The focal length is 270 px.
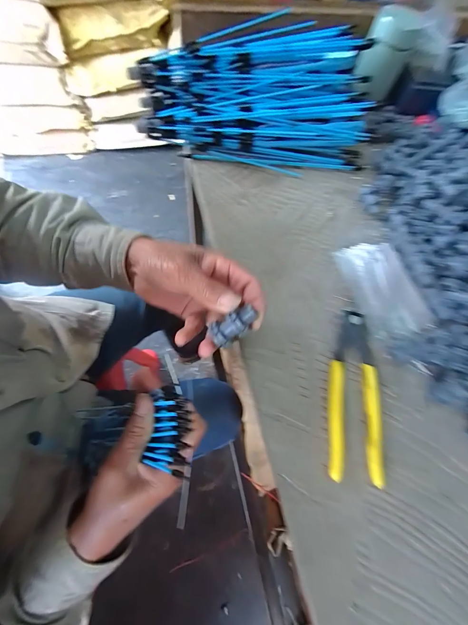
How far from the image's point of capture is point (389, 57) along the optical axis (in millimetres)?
390

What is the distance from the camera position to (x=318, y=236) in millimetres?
350

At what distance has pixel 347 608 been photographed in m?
0.213

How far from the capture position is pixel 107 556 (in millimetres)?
214

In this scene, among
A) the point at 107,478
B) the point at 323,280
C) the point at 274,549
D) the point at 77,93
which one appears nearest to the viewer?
the point at 107,478

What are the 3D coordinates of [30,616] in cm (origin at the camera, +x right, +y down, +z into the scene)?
(-15.2, 22.7, 20.3)

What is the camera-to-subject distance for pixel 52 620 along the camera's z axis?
0.685 ft

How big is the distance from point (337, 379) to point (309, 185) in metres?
0.271

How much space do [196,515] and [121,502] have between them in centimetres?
80.2

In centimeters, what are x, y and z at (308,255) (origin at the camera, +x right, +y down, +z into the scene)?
(9.3, -7.1, 33.6)

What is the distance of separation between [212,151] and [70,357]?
34.0 cm

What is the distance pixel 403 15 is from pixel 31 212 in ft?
1.749

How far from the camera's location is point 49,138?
3.987 feet

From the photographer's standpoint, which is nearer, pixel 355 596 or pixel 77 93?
pixel 355 596

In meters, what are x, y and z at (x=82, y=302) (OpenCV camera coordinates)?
(-0.258, -0.017, 0.463)

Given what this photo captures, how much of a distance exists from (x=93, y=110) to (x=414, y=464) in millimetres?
1585

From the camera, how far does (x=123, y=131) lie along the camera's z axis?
4.057ft

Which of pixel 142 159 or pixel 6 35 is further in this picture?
pixel 142 159

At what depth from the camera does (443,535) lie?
0.239 meters

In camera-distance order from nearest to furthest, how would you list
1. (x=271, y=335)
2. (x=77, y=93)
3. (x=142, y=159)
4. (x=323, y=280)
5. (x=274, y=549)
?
(x=271, y=335)
(x=323, y=280)
(x=274, y=549)
(x=77, y=93)
(x=142, y=159)

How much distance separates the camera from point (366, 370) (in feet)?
0.909

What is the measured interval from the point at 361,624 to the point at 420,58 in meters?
0.687

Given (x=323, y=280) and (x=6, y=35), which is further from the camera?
(x=6, y=35)
